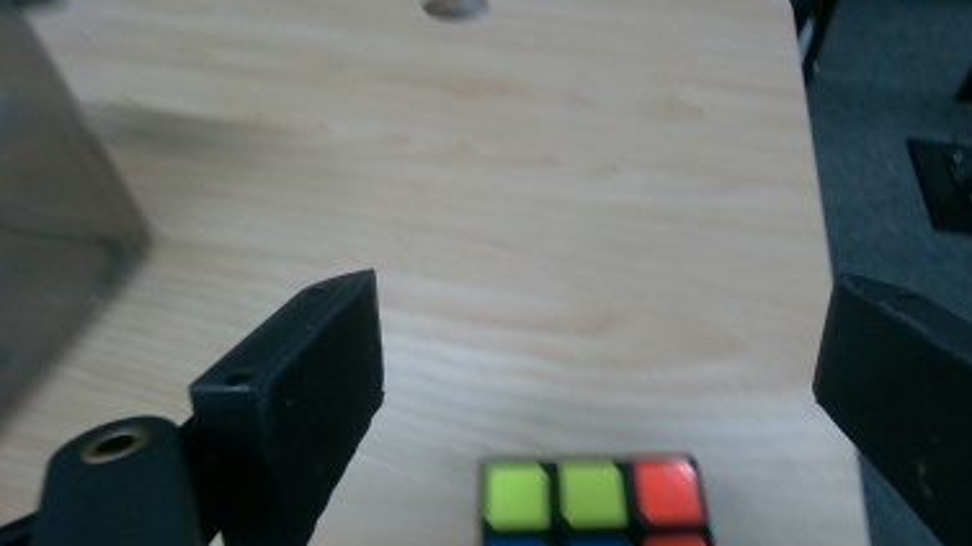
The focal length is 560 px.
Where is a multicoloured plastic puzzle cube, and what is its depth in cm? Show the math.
Location: (594, 521)
Opposite edges: (483, 521), (705, 521)
Size in pixels = 705 - 483 = 222 px
True size ≈ 5.3 cm
Distance = focal length × true size / size in pixels = 560 × 5.3 / 222 = 13.4 cm
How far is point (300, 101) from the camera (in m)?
0.341
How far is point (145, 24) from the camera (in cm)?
40.1
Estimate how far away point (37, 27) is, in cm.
39.6
